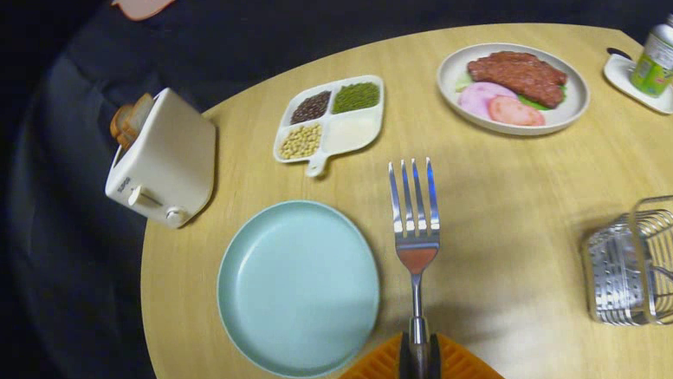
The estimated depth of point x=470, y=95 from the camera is 31.4 centimetres.
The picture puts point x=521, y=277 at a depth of 20.2 centimetres.
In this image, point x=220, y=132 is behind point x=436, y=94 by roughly 20.4 centimetres.
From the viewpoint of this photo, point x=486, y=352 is 18.3 centimetres away.
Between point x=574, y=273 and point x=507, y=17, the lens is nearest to point x=574, y=273.
